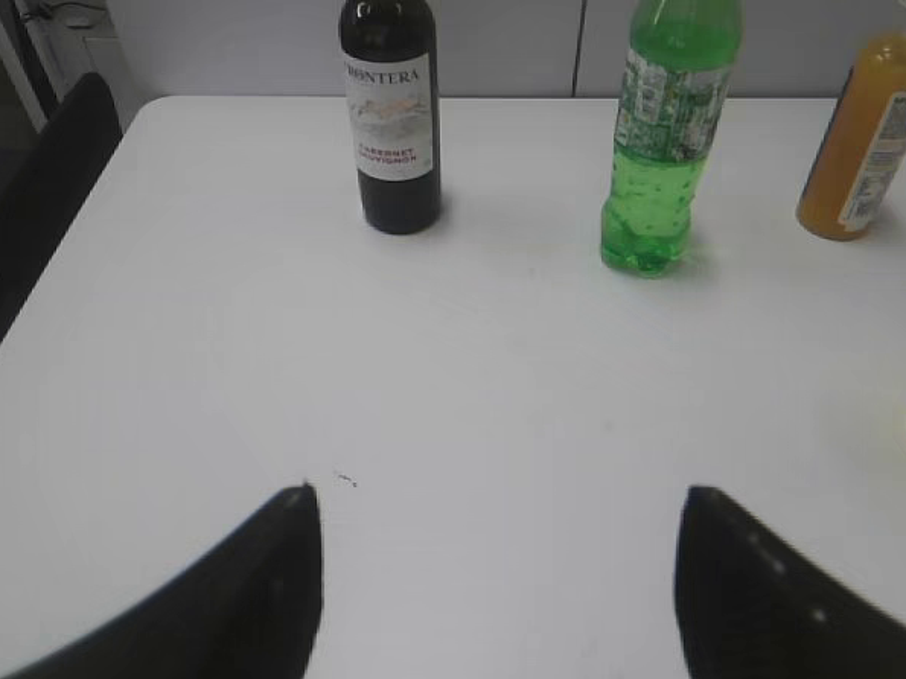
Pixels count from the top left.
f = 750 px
Test item: indicate whether the sprite bottle at x=685, y=41 is located left or right of the gripper.
Answer:
Right
vertical offset, wrist-cam image, gripper line to the sprite bottle at x=685, y=41
Answer:
Up by 8.3 centimeters
Quick check: fingertips to the sprite bottle at x=685, y=41, along the approach axis, how far?
Answer:
33.3 centimeters
